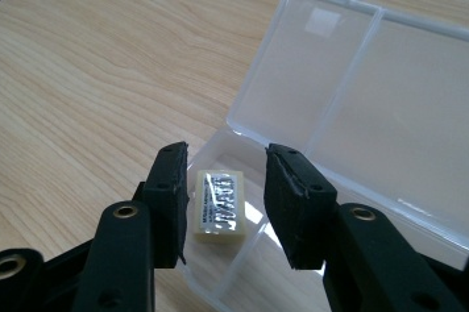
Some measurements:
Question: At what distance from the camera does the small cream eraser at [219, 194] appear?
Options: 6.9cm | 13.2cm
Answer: 13.2cm

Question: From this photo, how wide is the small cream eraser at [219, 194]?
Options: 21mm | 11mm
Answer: 21mm

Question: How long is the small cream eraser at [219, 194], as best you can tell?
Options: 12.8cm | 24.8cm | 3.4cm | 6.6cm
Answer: 3.4cm

